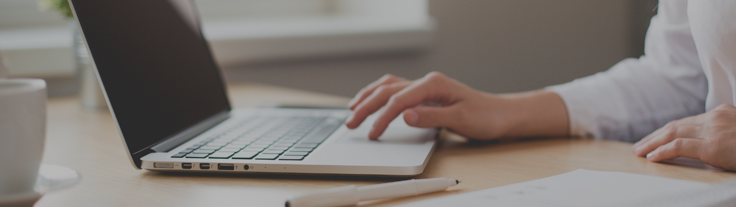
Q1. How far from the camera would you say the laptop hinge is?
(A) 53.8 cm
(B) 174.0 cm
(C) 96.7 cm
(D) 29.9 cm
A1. (A) 53.8 cm

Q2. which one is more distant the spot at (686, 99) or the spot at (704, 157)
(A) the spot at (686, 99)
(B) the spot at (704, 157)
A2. (A) the spot at (686, 99)

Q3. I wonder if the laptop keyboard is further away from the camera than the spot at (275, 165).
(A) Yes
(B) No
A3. (A) Yes

